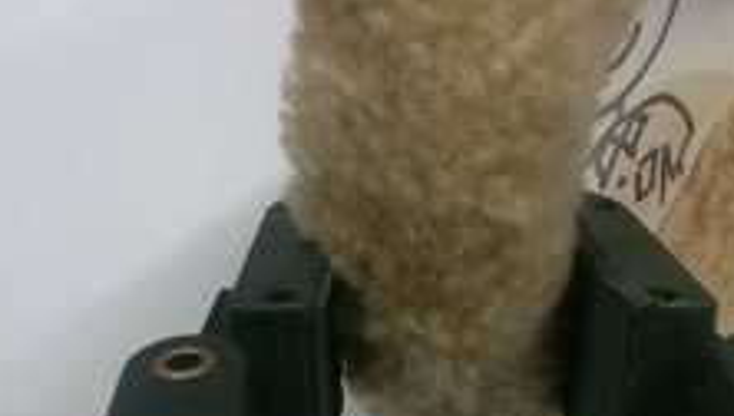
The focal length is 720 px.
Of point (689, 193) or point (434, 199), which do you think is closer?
point (434, 199)

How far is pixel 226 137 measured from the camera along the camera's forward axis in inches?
7.70

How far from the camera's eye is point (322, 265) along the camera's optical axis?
9.3 centimetres

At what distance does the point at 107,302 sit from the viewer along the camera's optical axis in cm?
15.8

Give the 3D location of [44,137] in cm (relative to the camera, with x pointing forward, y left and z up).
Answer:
(19.4, 8.5, 1.8)

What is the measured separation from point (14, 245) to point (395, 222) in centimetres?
11.7

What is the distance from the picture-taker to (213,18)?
9.18 inches

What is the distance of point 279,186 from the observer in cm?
18.3

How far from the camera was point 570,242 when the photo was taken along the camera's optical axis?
0.301ft

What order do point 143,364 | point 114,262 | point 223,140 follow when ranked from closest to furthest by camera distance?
point 143,364, point 114,262, point 223,140

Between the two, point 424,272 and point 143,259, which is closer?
point 424,272

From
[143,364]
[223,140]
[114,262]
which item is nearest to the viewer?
[143,364]

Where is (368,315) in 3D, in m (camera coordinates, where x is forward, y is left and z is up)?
(0.094, 0.000, -0.014)

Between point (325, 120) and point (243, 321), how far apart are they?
2.7cm

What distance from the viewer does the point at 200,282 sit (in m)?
0.16

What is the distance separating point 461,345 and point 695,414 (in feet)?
0.10

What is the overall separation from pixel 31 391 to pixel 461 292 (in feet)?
0.33

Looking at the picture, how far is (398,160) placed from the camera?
0.286 ft

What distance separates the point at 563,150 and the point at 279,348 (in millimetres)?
41

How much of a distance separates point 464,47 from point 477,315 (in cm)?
3.3

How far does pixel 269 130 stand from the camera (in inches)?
7.80

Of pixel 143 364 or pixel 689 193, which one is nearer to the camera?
pixel 143 364

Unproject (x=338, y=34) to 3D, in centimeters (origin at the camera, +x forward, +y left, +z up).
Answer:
(8.7, 0.3, 2.0)
